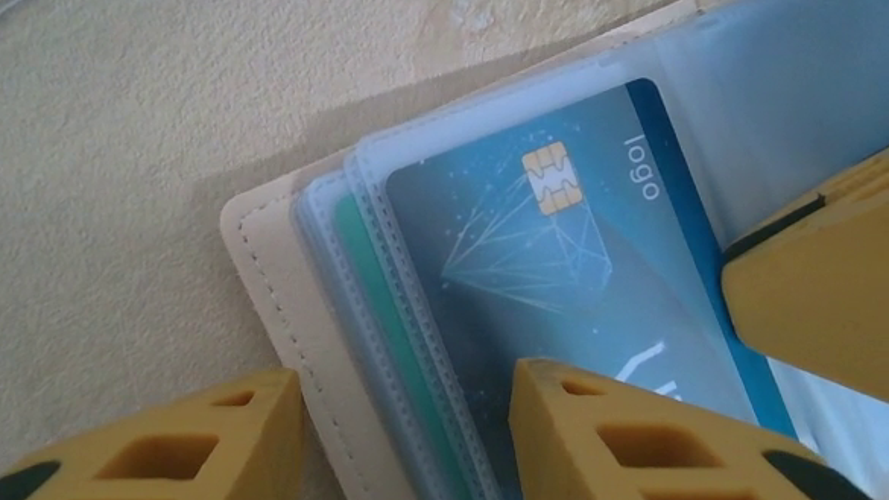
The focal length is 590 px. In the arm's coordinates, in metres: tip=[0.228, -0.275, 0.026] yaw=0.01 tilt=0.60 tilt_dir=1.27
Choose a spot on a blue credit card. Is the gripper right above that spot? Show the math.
Blue credit card: at (572, 253)
Where the gripper would land: (400, 384)
Error right in the image: about 0.028 m
Error up in the image: about 0.022 m
Image right, in the arm's axes = (cos(yaw), sin(yaw)) = (cos(0.01), sin(0.01)) = (1.000, 0.010)
Image up, in the arm's axes = (-sin(yaw), cos(yaw)) = (-0.010, 1.000)
Move = error right * image right + error up * image up = 0.028 * (1.000, 0.010) + 0.022 * (-0.010, 1.000) = (0.028, 0.022) m
New position = tip + move = (0.228, -0.275) + (0.028, 0.022) = (0.256, -0.253) m
Distance to move = sqrt(0.028^2 + 0.022^2) = 0.036 m
Lined up (within 0.02 m)? 0.036 >= 0.02, so no
